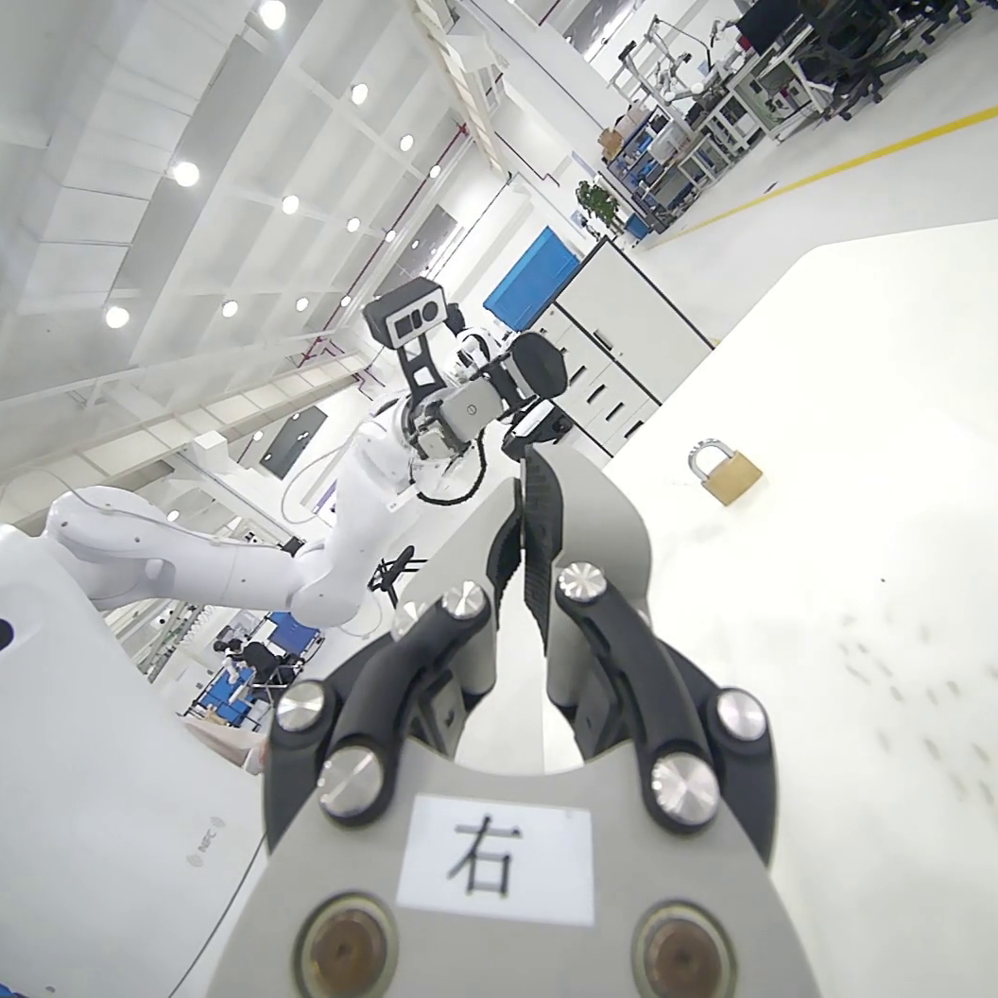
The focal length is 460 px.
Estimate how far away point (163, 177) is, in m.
3.184
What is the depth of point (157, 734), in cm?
37.5
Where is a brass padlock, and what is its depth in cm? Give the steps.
Position in the image: (732, 476)
Endpoints: (703, 486), (738, 452)
Apparent size = √((738 - 703)² + (486 - 452)²) = 49 px
True size ≈ 4.2 cm
Distance from the camera = focal length · true size / apparent size = 460 · 4.2 / 49 = 39.4 cm
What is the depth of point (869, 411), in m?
0.333
